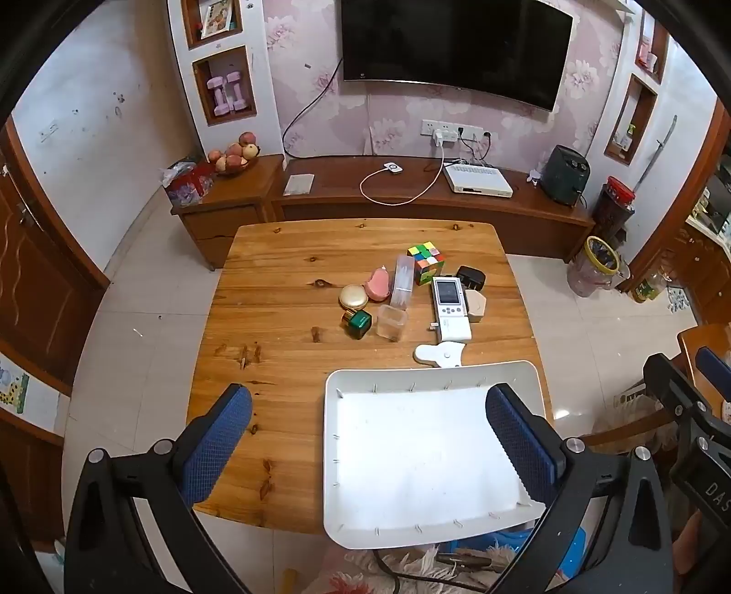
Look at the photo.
Operator: Can you tell if the surface at (245, 498) is closer to the camera than the surface at (321, 131)? Answer yes or no.
Robot: yes
Operator: Identify whichever of the surface at (425, 94) and the surface at (352, 333) lies farther from the camera.
Robot: The surface at (425, 94) is deeper.
Operator: How much distance separates the camera from the surface at (170, 391) (meters)?
Robot: Estimated at 1.017m.
Operator: does the camera sit more than 3m from the surface at (564, 357)
Answer yes or no.
Robot: no
